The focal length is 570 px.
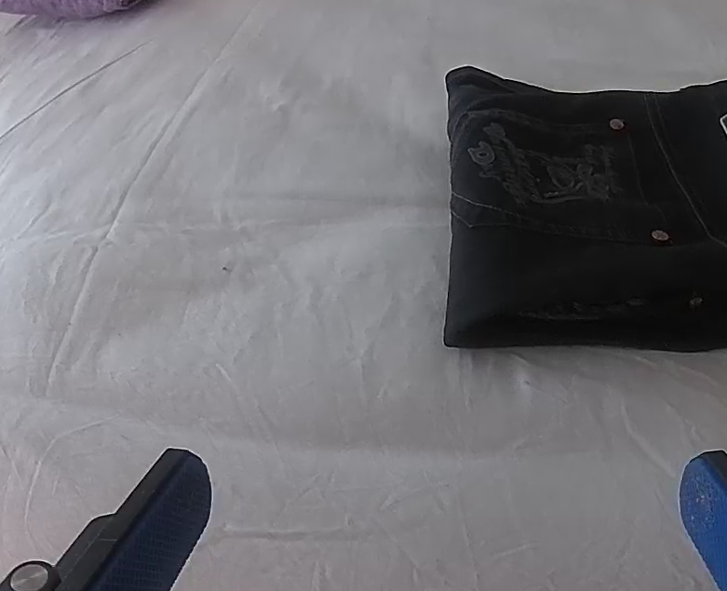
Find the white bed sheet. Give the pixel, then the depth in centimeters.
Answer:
(181,252), 39.5 centimeters

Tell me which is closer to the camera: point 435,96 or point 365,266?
point 365,266

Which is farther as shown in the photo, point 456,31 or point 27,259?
point 456,31

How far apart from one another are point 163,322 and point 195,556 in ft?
0.504

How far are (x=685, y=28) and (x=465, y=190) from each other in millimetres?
551

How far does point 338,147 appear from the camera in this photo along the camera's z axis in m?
0.471

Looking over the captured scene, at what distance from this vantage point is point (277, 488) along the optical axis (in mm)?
267

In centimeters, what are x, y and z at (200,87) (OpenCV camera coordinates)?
(-18.1, -22.2, 58.7)

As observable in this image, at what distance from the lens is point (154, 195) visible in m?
0.452

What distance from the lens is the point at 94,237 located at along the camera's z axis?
422 millimetres

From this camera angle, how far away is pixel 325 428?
287mm

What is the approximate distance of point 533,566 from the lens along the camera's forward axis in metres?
0.228

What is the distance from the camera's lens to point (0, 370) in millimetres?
339

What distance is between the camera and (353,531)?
249 millimetres

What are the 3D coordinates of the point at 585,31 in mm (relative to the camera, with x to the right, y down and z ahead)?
(261, -326, 620)

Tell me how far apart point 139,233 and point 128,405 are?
0.159m

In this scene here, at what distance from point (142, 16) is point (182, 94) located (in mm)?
359

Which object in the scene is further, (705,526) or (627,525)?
(627,525)
